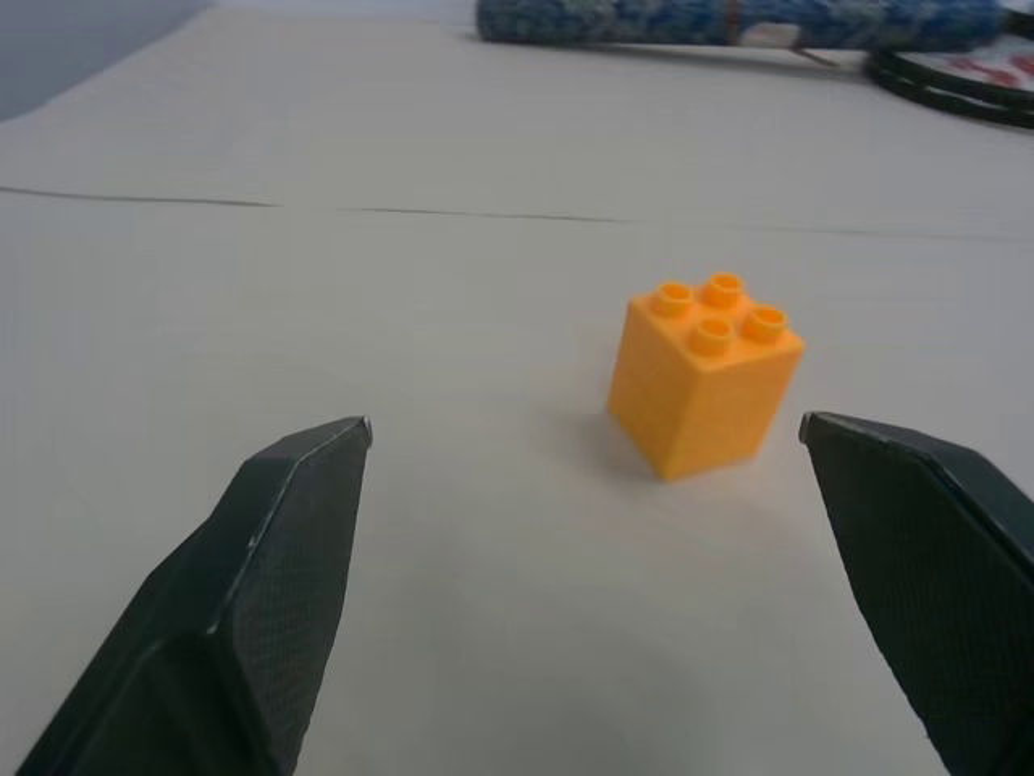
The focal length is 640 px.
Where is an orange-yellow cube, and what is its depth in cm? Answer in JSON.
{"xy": [706, 375], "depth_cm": 13.6}
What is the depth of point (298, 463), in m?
0.073
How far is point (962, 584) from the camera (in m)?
0.065
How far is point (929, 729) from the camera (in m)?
0.070
